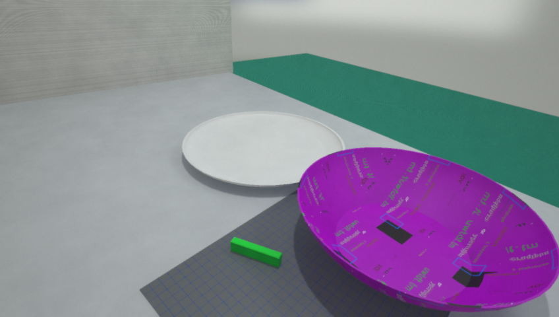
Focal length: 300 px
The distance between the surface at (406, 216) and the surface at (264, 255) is 0.193m.
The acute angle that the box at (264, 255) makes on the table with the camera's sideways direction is 22°.
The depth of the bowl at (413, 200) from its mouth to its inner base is 0.059m.
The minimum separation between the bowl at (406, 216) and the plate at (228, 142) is 0.033m.
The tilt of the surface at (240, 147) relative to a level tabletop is 0°.
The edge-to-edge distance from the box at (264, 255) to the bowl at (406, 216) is 0.039m.
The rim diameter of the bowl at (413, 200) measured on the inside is 0.237m.
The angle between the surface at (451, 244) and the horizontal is 0°.
